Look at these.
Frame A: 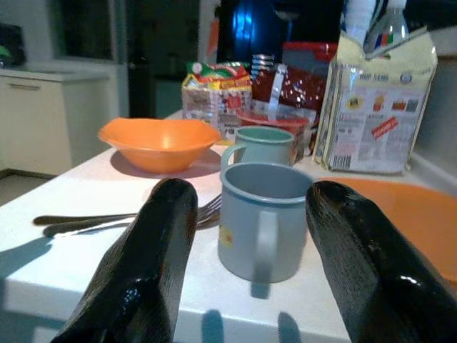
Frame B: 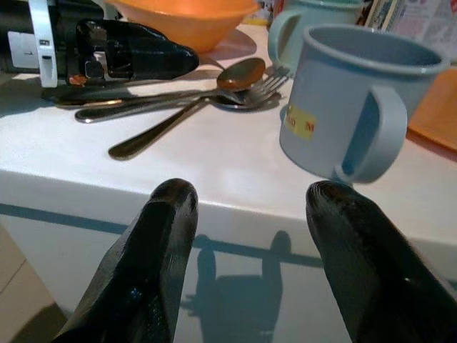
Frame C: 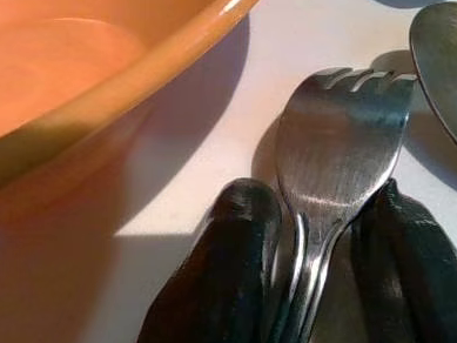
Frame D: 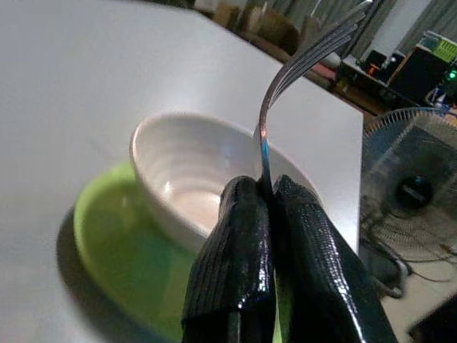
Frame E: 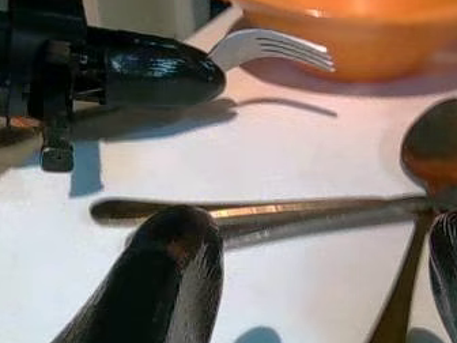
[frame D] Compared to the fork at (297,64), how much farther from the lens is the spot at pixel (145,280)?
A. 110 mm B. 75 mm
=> A. 110 mm
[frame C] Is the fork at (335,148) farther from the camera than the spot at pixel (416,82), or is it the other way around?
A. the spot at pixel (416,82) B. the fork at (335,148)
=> A. the spot at pixel (416,82)
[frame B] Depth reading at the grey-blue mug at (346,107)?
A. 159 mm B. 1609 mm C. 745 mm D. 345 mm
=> A. 159 mm
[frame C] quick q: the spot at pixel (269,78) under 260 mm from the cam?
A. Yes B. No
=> A. Yes
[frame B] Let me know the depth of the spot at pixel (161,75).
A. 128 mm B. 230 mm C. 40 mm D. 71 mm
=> B. 230 mm
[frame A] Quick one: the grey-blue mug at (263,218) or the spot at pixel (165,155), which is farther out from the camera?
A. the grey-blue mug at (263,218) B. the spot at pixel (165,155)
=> B. the spot at pixel (165,155)
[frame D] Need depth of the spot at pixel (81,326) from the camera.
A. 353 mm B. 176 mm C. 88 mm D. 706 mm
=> B. 176 mm
